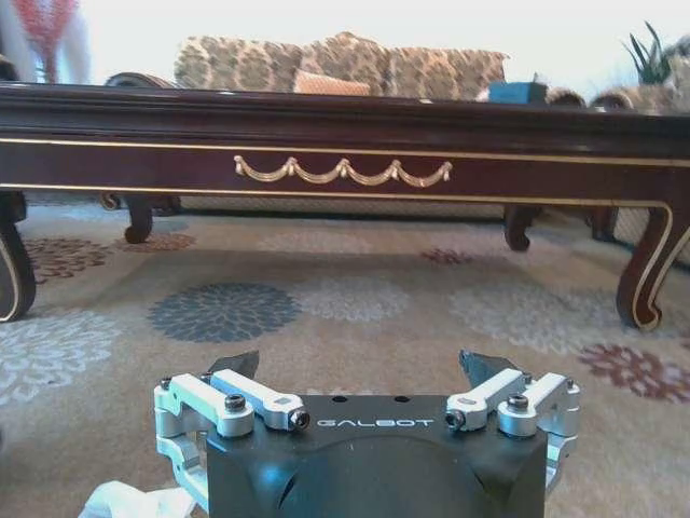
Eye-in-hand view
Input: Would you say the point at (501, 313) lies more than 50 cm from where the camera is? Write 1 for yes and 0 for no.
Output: 1
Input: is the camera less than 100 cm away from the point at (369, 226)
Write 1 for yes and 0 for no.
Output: 0
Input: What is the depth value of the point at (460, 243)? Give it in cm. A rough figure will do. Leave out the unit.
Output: 179
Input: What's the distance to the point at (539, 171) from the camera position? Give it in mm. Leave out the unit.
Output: 906
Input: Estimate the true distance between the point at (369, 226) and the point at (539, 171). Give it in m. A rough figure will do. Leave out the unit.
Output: 1.18
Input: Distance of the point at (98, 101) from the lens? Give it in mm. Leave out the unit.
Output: 807
